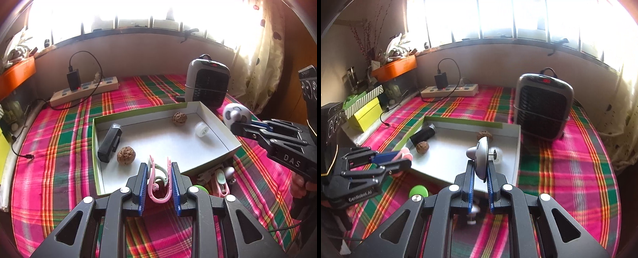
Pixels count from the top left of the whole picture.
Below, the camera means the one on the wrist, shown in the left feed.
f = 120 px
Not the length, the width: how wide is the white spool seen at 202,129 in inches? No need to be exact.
1 in
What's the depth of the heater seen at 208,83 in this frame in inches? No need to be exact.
10 in
